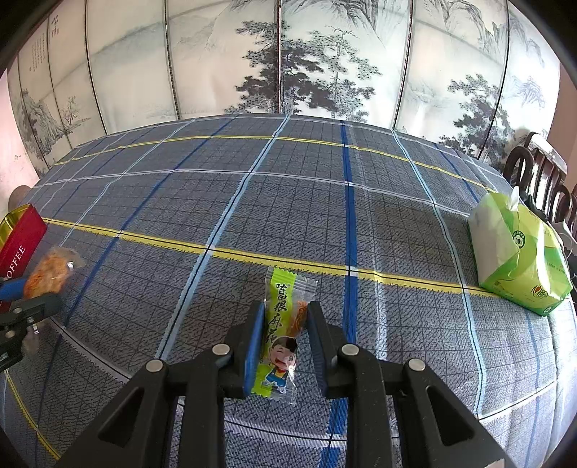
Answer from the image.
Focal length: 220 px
the spot at x=227, y=66 z-depth: 61.9 centimeters
camera-to-spot at x=246, y=137 distance: 29.7 centimeters
3D distance between the spot at x=113, y=138 and the spot at x=158, y=305: 56.2 centimeters
